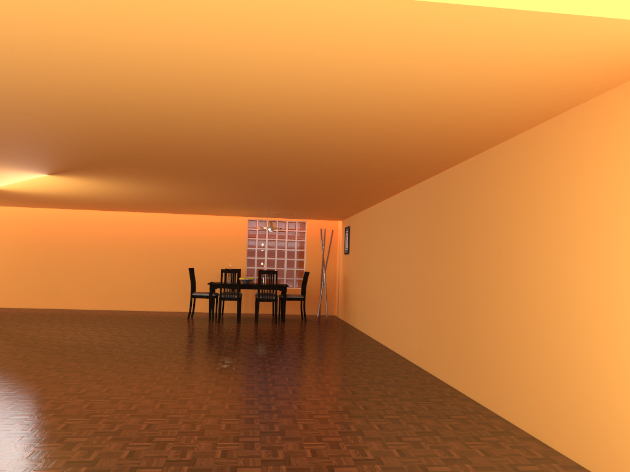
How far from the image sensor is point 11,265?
9.45m

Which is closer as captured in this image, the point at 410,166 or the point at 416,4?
the point at 416,4

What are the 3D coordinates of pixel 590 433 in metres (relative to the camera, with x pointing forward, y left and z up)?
(2.47, -1.25, -0.90)

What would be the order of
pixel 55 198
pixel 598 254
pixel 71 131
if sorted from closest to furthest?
pixel 598 254
pixel 71 131
pixel 55 198

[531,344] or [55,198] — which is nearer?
[531,344]

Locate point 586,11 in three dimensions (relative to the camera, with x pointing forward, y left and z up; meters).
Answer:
(1.75, -0.87, 0.72)

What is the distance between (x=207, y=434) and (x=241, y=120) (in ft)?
5.68

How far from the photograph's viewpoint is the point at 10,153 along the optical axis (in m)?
4.39

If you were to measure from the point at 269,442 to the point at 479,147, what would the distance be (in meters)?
2.28

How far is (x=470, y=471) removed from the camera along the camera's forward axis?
2412mm

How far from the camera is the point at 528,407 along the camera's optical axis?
3.03 metres

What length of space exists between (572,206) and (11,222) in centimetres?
943

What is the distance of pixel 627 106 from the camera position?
2.31 m

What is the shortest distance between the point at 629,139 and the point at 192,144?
105 inches

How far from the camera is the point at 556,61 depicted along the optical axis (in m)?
2.13

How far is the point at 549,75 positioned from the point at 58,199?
23.4 ft

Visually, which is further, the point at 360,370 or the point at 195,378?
the point at 360,370

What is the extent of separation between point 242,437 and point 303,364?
7.10 ft

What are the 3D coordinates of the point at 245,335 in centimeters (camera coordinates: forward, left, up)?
(681, 86, -124)

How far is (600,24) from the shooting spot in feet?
5.92

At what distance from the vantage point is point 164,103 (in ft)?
9.42

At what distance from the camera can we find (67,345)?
5574 mm

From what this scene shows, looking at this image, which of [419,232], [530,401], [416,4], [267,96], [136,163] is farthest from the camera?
[419,232]
